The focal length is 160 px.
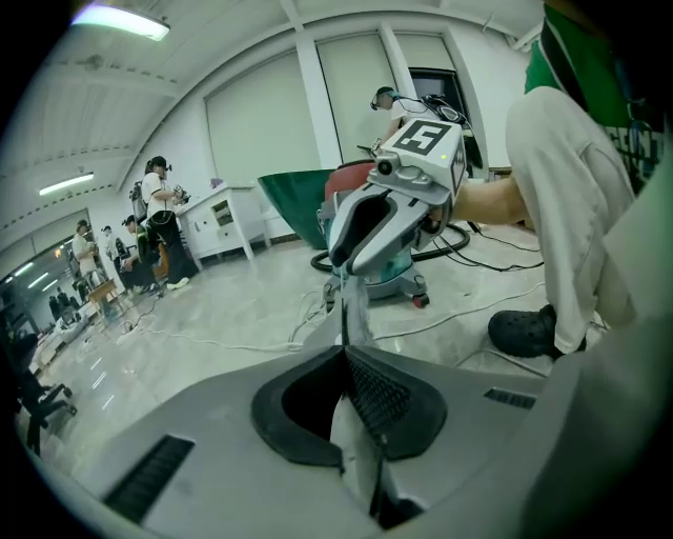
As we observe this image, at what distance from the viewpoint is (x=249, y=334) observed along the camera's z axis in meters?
0.500

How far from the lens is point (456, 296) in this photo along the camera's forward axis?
473 mm

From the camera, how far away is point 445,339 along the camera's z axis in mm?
346

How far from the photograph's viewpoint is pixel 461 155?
12.6cm

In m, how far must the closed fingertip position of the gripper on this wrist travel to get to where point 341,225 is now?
0.117

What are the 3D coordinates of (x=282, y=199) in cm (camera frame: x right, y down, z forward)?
(-41.6, -48.7, 103.7)

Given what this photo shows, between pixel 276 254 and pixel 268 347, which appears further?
pixel 276 254

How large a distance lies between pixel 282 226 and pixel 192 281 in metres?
1.160

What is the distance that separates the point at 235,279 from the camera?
105.8 cm

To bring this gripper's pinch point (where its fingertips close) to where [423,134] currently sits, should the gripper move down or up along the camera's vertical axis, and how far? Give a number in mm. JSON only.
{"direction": "up", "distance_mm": 198}

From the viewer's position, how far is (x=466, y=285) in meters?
0.508

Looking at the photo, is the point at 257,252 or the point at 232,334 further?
the point at 257,252

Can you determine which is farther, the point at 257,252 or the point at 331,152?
the point at 257,252

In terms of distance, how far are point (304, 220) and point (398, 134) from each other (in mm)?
1032

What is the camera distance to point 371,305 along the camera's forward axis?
0.530 m

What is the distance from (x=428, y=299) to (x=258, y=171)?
2.225m

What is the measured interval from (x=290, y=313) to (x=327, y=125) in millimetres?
1799

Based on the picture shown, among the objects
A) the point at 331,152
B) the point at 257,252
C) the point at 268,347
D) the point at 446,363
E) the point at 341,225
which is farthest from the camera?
the point at 257,252

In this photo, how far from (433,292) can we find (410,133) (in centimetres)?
52.2

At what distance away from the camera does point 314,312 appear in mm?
559

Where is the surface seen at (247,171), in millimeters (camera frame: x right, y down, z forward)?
(-1200, -1249, 1684)

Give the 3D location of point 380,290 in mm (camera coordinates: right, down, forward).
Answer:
(124, 69, 494)

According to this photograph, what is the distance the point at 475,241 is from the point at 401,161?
3.514ft

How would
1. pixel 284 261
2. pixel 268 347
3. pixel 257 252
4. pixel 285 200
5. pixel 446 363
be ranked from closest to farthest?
pixel 446 363
pixel 268 347
pixel 285 200
pixel 284 261
pixel 257 252

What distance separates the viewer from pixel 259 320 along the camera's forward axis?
56.7 centimetres

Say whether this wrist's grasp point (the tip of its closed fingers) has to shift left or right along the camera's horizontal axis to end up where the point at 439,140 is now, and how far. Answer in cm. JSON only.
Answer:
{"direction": "right", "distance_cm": 9.0}

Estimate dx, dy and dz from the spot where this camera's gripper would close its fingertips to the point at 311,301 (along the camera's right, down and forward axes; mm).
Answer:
(-126, 81, 515)
